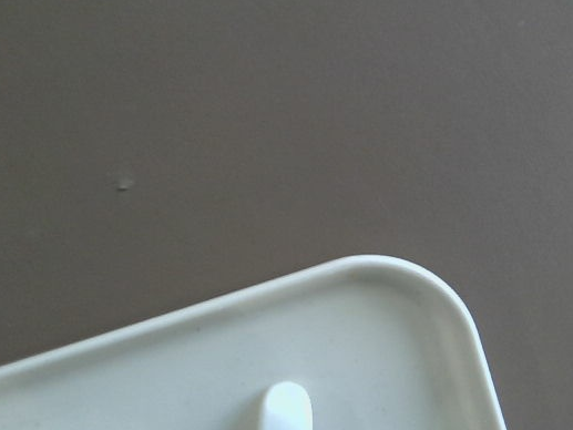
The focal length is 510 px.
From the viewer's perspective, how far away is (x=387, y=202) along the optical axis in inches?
6.56

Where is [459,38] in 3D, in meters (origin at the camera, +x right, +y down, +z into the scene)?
(0.055, -0.056, 0.162)

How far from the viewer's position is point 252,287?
169 mm

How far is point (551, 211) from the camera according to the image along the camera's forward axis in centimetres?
16.6

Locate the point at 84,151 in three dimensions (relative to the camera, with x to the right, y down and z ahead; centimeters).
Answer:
(-6.5, -2.1, 16.6)

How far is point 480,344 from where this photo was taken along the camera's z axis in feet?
0.56

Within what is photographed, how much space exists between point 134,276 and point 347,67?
97 mm

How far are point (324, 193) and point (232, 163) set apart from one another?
0.103 ft

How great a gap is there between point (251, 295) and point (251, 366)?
24mm

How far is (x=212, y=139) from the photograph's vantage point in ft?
0.54

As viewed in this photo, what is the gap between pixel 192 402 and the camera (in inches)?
6.75

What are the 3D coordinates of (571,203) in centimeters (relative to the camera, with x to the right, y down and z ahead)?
(9.3, -0.4, 16.6)

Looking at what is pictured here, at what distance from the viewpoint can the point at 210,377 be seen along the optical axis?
171 millimetres

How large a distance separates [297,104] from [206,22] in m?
0.04

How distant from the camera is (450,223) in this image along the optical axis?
0.17 metres

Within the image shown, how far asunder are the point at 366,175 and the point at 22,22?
119mm

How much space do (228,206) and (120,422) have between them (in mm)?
81

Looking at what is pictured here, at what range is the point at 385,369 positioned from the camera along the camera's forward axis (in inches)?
6.69
